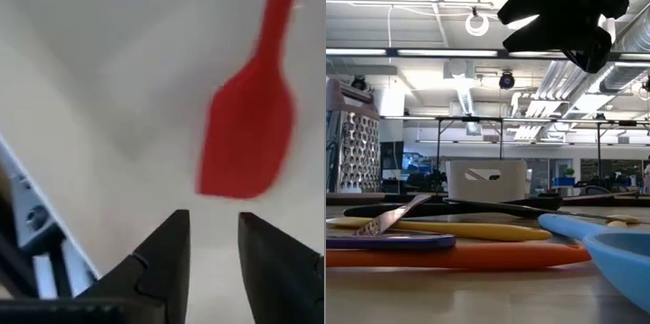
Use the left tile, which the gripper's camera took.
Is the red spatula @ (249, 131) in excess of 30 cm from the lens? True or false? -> False.
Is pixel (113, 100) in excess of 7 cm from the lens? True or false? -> True.
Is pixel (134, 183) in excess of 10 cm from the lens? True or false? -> True.
